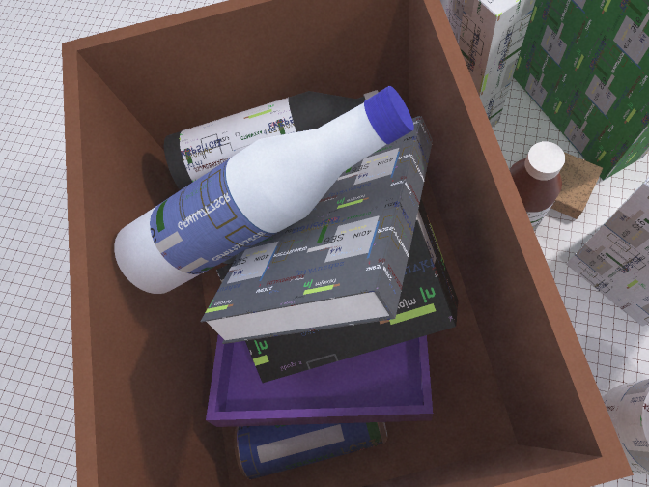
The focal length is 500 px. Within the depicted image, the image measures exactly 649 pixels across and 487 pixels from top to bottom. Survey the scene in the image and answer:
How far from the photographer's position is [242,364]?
47.7 cm

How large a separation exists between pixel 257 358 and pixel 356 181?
0.166 metres

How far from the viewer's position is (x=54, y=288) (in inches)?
23.40

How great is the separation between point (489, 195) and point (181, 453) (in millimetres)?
311

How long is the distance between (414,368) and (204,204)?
0.242 meters

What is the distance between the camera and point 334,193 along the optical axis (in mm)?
362

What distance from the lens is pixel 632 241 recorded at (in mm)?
394

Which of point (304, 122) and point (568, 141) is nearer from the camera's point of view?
point (304, 122)

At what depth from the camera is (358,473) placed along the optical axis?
0.472 metres

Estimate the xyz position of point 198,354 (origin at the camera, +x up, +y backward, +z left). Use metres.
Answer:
(-0.108, -0.498, 0.122)

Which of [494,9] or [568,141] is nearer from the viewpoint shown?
[494,9]

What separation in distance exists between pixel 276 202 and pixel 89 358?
15.1cm

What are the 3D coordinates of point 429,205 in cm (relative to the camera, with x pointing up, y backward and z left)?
(4.3, -55.5, -11.9)

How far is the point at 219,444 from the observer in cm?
49.0

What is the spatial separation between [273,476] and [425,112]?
1.258 feet

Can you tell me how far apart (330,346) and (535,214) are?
230 mm

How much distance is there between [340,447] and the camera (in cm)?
44.1

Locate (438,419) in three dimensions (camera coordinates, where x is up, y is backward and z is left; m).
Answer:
(-0.171, -0.476, -0.111)

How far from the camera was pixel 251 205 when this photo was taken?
1.053 ft

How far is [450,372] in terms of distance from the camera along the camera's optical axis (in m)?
0.490
